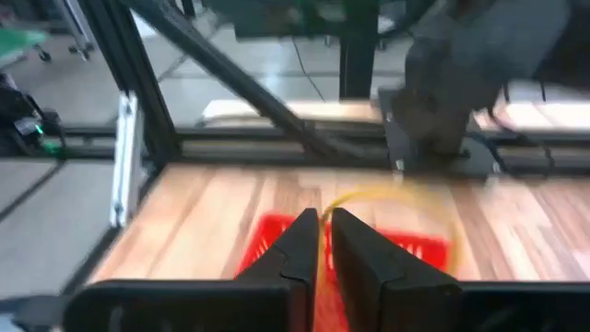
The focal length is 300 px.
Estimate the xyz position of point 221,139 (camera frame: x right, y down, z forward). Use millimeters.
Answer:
(-110, -42, 437)

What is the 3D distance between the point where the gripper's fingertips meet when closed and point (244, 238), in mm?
221

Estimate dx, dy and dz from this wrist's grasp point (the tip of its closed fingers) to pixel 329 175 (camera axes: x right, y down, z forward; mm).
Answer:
(31, -9, 270)

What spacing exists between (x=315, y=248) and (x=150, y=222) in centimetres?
31.6

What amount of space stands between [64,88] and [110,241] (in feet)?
10.57

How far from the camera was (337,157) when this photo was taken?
0.38 m

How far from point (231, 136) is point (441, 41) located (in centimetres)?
28.9

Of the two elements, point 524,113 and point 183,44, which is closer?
point 183,44

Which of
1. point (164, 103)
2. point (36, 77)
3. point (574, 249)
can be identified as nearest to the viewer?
point (574, 249)

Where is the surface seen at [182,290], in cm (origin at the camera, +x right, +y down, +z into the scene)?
(-1.4, 1.5, 3.5)

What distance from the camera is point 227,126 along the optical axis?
455 millimetres

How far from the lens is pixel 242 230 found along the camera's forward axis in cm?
32.1

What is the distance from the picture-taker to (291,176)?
1.255 ft

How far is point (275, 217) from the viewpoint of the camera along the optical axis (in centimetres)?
26.3

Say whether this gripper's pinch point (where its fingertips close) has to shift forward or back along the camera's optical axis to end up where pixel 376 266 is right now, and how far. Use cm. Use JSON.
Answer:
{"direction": "back", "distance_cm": 4.4}

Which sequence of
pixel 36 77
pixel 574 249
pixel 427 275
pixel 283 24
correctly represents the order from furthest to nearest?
pixel 36 77 > pixel 283 24 > pixel 574 249 > pixel 427 275

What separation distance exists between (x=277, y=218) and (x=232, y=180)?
14.1cm

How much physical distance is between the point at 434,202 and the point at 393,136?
4.10 inches

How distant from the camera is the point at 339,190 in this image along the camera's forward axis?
35.8cm

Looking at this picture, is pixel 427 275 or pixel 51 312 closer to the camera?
pixel 427 275

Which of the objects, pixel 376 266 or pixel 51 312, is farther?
pixel 51 312

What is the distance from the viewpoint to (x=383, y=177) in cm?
36.9

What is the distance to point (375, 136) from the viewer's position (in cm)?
41.7

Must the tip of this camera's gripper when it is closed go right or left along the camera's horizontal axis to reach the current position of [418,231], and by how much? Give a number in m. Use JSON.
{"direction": "right", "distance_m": 0.113}

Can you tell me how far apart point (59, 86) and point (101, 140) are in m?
3.09

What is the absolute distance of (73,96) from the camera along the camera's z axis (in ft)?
8.52

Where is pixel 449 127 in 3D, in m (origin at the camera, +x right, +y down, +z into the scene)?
(0.169, -0.045, 0.331)
